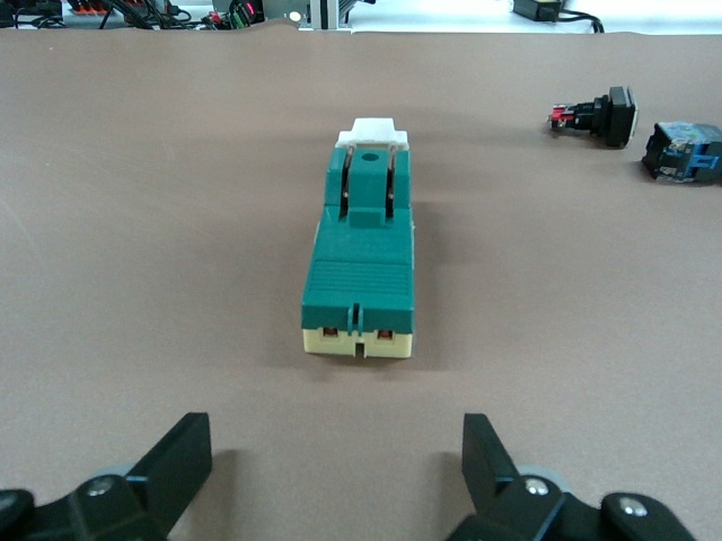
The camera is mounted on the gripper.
<question>Guess how far the spot at (669,92) is from the lens. Use a full sentence.</question>
<answer>The photo places the spot at (669,92) at a depth of 453 millimetres.</answer>
<question>For this image, determine the depth of the spot at (47,493). Use a full sentence.</question>
<answer>The z-distance from the camera to the spot at (47,493) is 138 millimetres.</answer>
<question>What's farther from the viewpoint: the spot at (420,355) or the spot at (510,239)? Use a full sentence.</question>
<answer>Between the spot at (510,239) and the spot at (420,355), the one that lies farther from the camera is the spot at (510,239).</answer>
<question>If I drew a straight line from the spot at (47,493) to the spot at (566,58), how long would it be? Use a full sentence.</question>
<answer>From the spot at (47,493) to the spot at (566,58) it is 659 millimetres.</answer>
<question>How far away does the spot at (566,58) sit from the point where this was shot? Use a full sentence.</question>
<answer>The estimated depth of the spot at (566,58) from the camera is 561 millimetres.</answer>
<question>hey which is further back, the spot at (579,424) or the spot at (68,284)
Use a full sentence.</question>
<answer>Ranking the spot at (579,424) and the spot at (68,284) by depth, the farther comes out as the spot at (68,284).</answer>
